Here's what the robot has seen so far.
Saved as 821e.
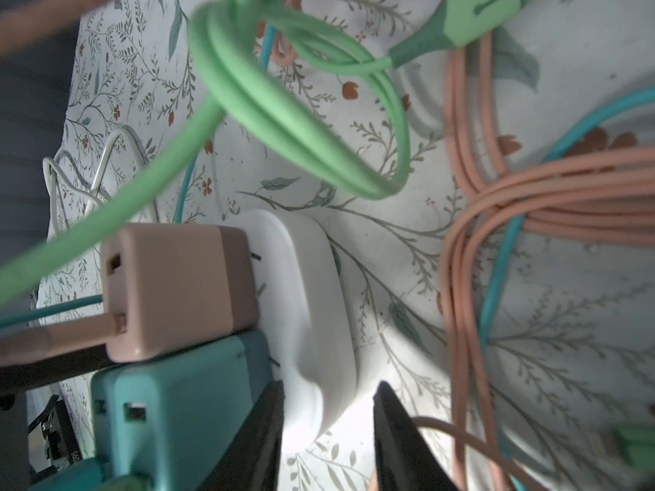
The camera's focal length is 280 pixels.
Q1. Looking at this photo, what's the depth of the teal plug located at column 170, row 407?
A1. 0.082 m, roughly.

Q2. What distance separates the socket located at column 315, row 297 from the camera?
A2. Depth: 0.113 m.

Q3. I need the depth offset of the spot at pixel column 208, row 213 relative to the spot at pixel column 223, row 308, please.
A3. Looks like 0.084 m.

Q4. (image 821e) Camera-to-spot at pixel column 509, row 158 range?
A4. 0.093 m.

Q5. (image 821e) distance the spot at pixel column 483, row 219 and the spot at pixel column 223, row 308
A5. That's roughly 0.100 m.

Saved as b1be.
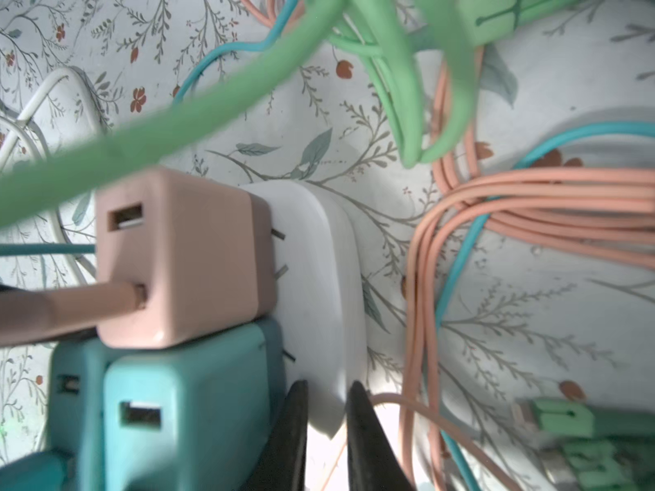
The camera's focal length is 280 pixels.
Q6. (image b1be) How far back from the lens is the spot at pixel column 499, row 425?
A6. The depth is 0.101 m.

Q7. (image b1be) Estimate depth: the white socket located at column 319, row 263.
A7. Close to 0.098 m.

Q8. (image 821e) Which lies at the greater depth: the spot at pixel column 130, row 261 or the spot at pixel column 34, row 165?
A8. The spot at pixel column 34, row 165 is further away.

